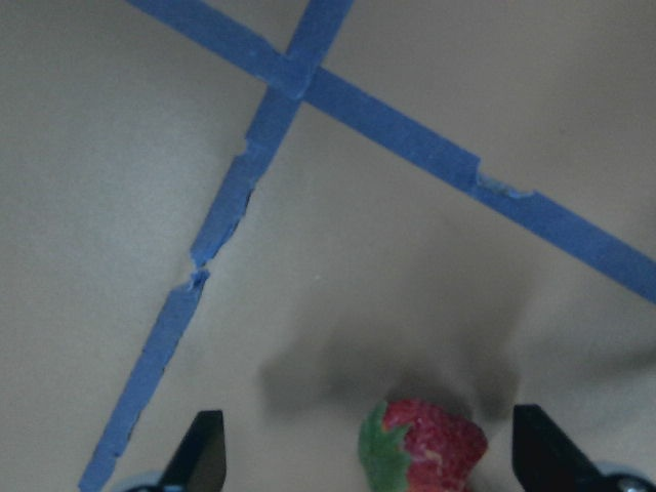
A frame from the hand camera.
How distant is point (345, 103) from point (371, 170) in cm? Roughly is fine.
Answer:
2 cm
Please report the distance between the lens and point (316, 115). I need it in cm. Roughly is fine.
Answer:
13 cm
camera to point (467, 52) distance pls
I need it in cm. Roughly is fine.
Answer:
12 cm
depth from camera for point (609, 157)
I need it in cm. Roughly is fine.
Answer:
12 cm
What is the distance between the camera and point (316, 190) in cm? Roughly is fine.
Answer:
14 cm
